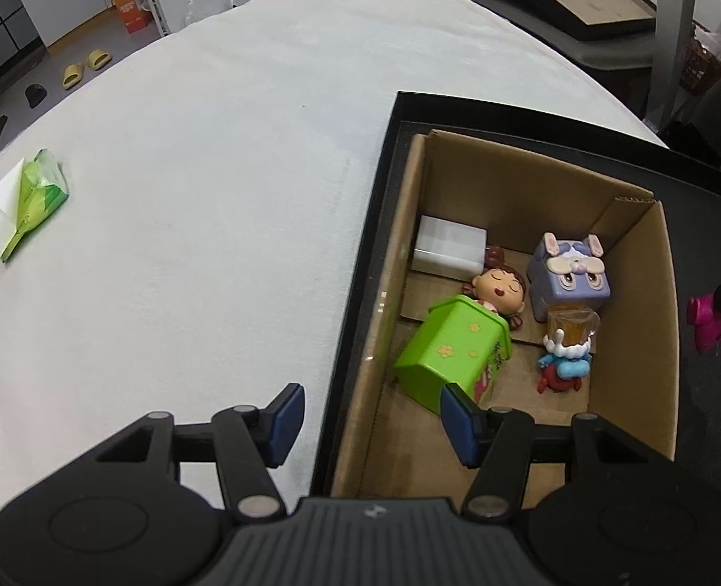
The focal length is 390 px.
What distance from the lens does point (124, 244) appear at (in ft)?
1.027

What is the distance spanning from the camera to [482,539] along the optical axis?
5.0cm

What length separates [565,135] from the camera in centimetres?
30.5

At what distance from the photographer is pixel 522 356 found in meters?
0.242

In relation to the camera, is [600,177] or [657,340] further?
[600,177]

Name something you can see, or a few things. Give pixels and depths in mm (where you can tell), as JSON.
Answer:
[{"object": "green tissue pack", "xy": [30, 199]}, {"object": "white box", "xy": [449, 250], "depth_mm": 248}, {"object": "green block toy", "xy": [443, 355], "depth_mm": 194}, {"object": "purple rabbit cube", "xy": [570, 275], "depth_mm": 219}, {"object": "clear amber mug", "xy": [571, 326]}]

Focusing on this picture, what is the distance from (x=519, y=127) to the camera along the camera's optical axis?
1.028 ft

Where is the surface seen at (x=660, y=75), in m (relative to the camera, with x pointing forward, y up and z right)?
(0.404, 0.344, 0.462)

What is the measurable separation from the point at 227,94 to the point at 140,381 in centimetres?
32.0

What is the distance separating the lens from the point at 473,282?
0.799ft

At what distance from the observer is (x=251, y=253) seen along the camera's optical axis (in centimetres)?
29.5

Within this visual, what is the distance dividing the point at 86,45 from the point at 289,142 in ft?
7.429

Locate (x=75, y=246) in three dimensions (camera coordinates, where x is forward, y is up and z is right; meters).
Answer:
(0.321, 0.048, -0.292)

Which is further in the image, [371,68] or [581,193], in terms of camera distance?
[371,68]

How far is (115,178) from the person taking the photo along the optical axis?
35.3cm

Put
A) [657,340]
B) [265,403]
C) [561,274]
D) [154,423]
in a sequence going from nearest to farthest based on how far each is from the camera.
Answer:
[154,423], [657,340], [561,274], [265,403]

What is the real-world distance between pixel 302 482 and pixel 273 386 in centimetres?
6.6

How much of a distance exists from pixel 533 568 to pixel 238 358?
0.799 feet
